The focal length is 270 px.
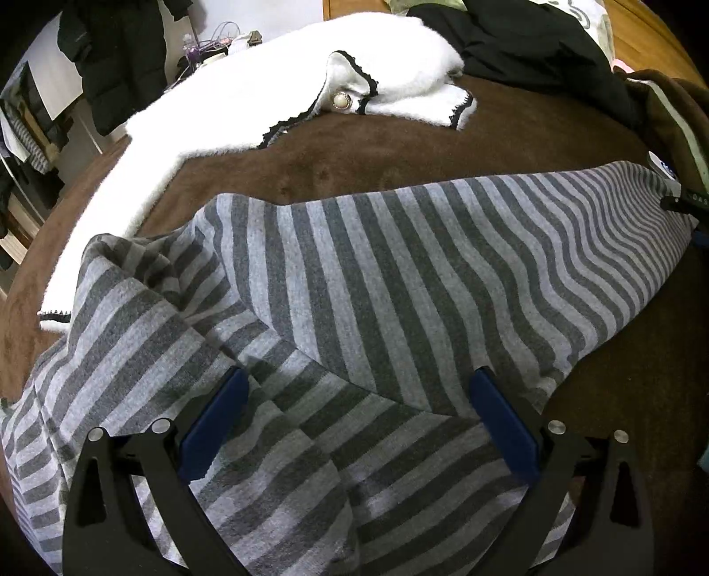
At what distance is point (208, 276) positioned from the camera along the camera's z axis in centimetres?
12.5

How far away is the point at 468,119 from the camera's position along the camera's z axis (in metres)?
0.207

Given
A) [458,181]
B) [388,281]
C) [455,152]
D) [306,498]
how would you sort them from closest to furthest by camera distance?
[306,498] < [388,281] < [458,181] < [455,152]

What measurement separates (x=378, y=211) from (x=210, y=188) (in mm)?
129

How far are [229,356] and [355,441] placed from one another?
2.50 inches

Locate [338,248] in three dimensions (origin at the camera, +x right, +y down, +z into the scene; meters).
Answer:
(-0.009, -0.021, 0.131)

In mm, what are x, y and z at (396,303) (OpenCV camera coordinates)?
(17, 5, 116)

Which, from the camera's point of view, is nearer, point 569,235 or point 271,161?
point 569,235

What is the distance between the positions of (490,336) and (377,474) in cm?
7.3

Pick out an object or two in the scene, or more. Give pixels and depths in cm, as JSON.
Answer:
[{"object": "grey striped garment", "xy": [354, 275], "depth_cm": 12.4}, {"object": "fluffy white cardigan", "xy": [265, 97], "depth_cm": 20.1}]

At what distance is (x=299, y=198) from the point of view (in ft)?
0.519

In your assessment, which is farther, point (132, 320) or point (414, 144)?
point (414, 144)

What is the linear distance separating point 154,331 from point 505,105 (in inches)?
15.16

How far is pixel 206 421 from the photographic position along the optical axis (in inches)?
2.76

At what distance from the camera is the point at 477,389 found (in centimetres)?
9.4

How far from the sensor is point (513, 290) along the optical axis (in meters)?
0.115

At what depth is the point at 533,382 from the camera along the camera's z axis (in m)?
0.094

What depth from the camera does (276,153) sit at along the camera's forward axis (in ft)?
0.609
